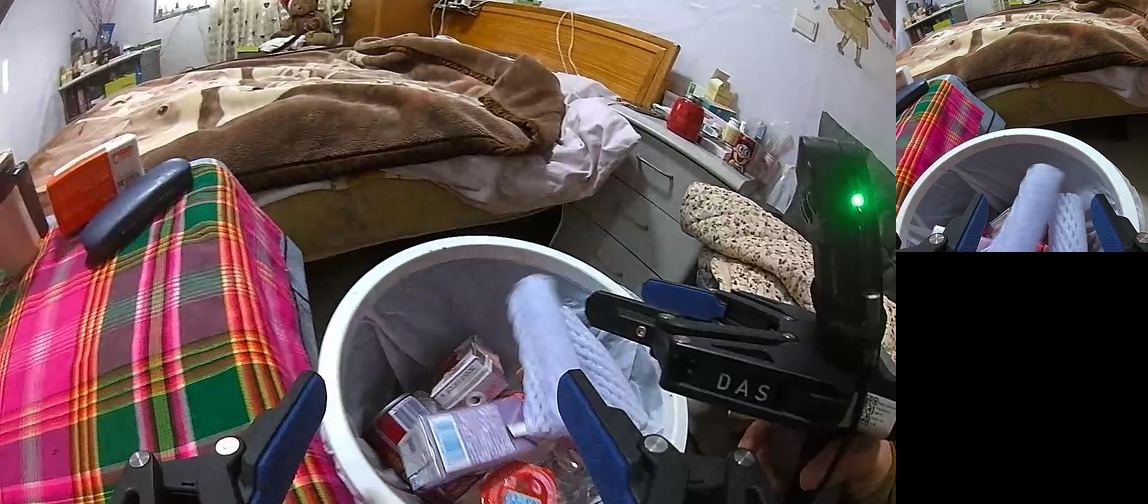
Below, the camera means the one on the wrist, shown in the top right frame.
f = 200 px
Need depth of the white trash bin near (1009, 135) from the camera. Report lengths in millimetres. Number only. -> 239
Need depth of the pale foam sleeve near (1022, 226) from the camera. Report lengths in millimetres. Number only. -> 150
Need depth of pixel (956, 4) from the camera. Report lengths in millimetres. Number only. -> 2289
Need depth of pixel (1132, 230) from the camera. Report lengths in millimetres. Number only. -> 74
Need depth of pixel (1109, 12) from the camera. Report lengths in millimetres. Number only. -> 909
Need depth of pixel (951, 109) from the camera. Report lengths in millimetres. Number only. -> 412
